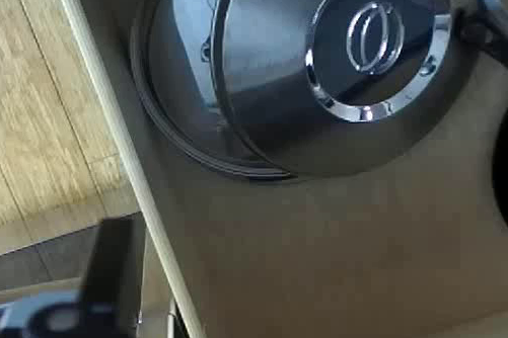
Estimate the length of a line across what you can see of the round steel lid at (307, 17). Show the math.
Physical size ≈ 20.5 cm
Opposite edges: (216, 17), (456, 17)
Size in pixels = 456 - 216 = 240 px
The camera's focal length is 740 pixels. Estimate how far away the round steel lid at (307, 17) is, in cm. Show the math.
Distance = focal length · physical size / size in pixels = 740 · 20.5 / 240 = 63.2 cm
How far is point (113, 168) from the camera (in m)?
1.276
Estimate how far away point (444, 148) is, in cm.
70.3
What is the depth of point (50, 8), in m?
1.190
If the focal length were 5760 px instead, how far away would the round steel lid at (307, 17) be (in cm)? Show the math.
Distance = focal length · physical size / size in pixels = 5760 · 20.5 / 240 = 492.0 cm
